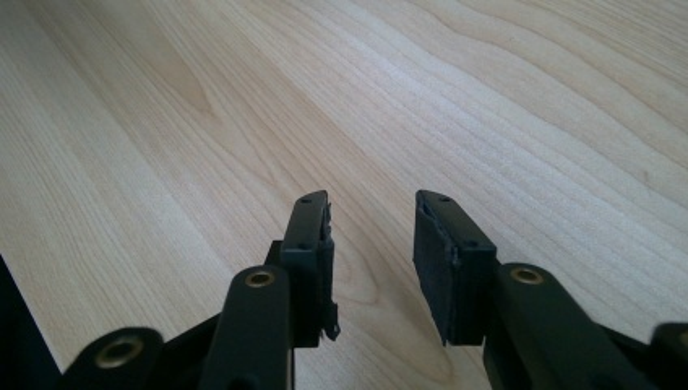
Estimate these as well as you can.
farther from viewpoint the spot at 489,114 vs the spot at 460,255 ... spot at 489,114
the spot at 362,358 depth from viewpoint (inches) ... 5.1
closest to lens, the spot at 127,96 or the spot at 588,106 ... spot at 588,106
depth to the spot at 135,137 (inches) ... 6.9
the spot at 91,278 depth value (inches) ... 6.1
